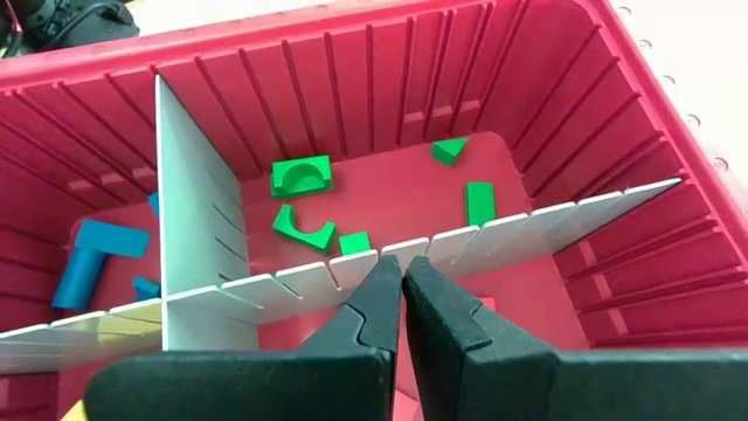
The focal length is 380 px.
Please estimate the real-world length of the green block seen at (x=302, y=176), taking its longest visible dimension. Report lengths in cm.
Measured along its longest side, the green block seen at (x=302, y=176) is about 4.9 centimeters.
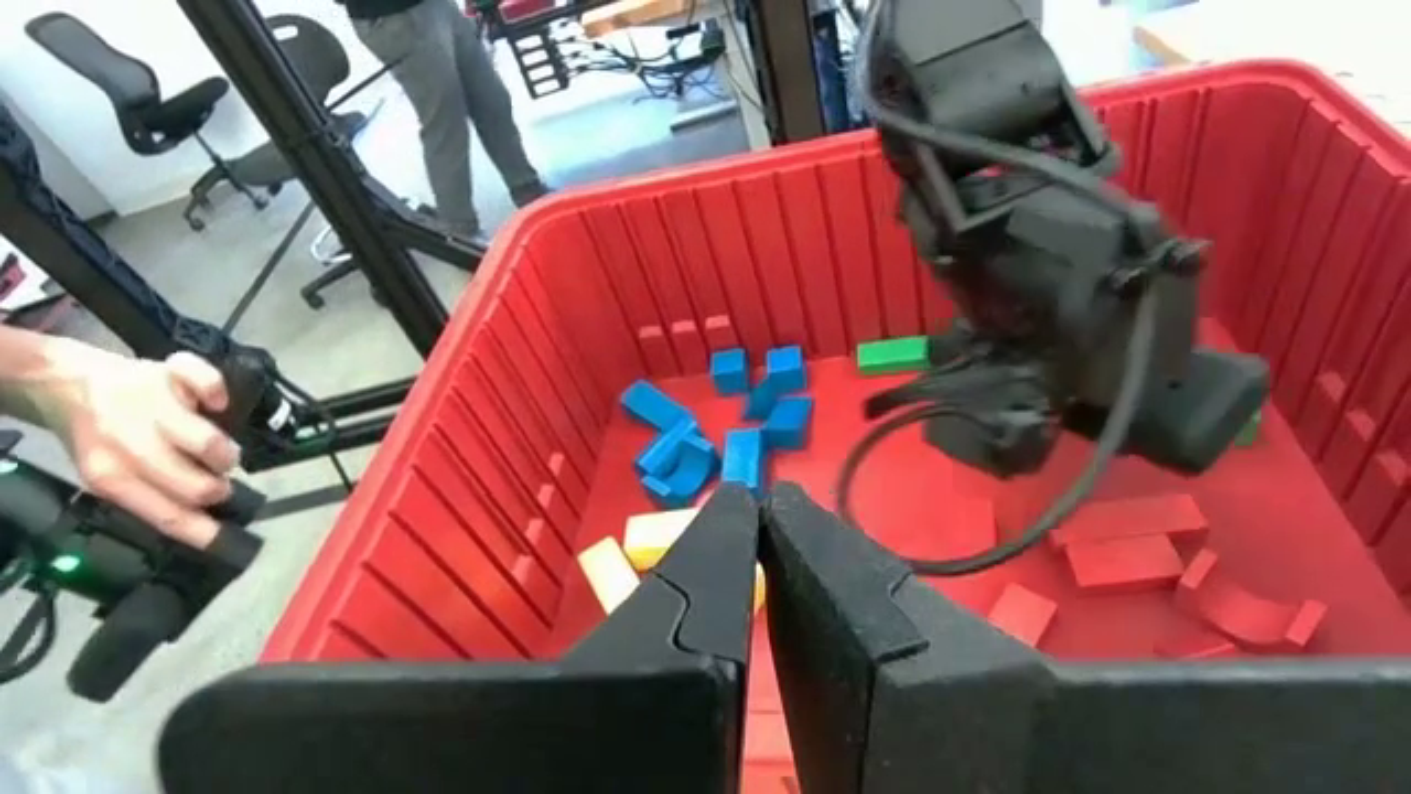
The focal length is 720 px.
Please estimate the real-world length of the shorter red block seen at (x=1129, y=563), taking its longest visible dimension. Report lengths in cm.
Measured along its longest side, the shorter red block seen at (x=1129, y=563) is about 5.5 centimeters.
